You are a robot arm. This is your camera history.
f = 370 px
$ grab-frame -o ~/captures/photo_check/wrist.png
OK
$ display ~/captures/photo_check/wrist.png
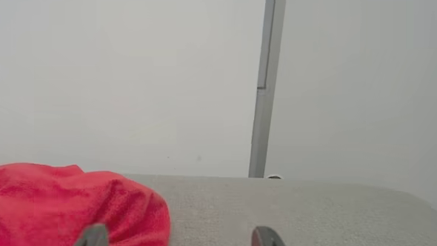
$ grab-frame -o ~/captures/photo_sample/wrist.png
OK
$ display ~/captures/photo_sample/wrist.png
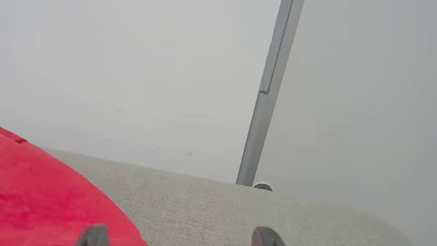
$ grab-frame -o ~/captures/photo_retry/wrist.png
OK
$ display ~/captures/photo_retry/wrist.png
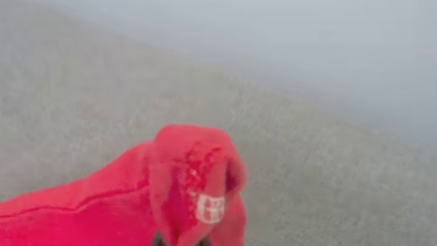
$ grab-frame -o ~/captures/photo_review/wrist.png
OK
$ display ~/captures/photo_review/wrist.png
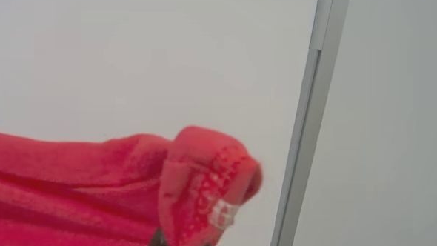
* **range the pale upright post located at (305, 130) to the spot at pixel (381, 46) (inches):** 5.0
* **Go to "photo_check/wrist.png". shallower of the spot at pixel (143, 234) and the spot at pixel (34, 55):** spot at pixel (143, 234)
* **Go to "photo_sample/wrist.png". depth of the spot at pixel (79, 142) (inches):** 27.5
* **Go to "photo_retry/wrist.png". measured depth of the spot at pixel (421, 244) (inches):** 10.1
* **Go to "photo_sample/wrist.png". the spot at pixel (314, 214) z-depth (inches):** 18.5
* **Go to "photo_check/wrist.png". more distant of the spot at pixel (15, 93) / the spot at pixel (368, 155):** spot at pixel (368, 155)
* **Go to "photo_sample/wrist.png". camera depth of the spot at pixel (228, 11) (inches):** 24.6
